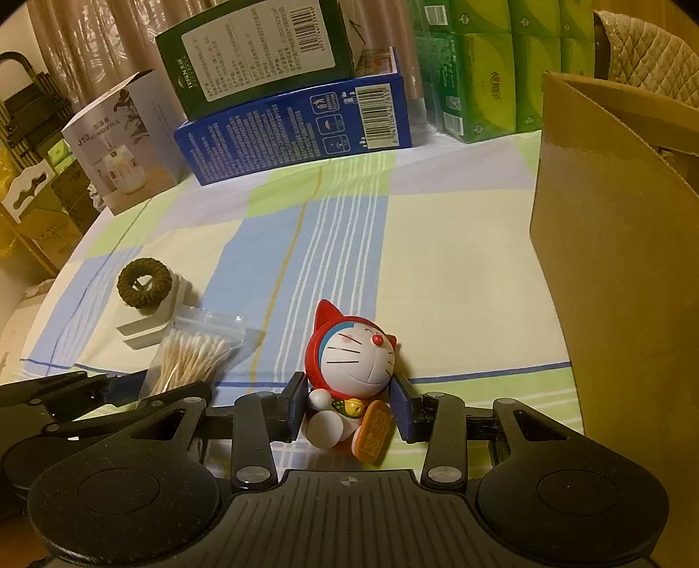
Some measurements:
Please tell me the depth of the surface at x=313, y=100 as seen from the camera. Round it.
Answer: About 29 centimetres.
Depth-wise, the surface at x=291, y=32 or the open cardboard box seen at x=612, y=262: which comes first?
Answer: Should be the open cardboard box seen at x=612, y=262.
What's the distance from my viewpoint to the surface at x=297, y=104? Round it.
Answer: Depth: 30 centimetres.
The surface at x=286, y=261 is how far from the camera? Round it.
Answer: Maybe 25 centimetres.
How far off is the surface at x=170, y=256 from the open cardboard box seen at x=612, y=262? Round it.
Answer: It comes to 35 centimetres.
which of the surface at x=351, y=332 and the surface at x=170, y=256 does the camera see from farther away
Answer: The surface at x=170, y=256, it's more distant.
